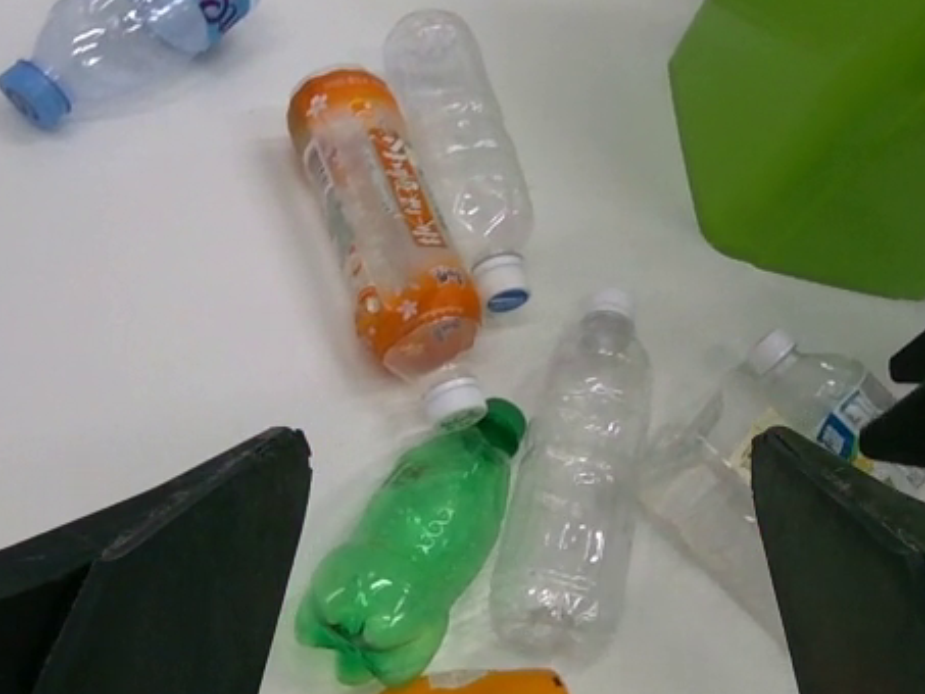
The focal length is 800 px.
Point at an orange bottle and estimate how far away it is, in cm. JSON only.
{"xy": [417, 301], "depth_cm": 40.5}
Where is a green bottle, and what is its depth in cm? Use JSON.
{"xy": [384, 590], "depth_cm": 32.0}
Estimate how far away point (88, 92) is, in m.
0.436
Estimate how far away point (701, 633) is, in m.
0.442
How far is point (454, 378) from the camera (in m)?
0.408
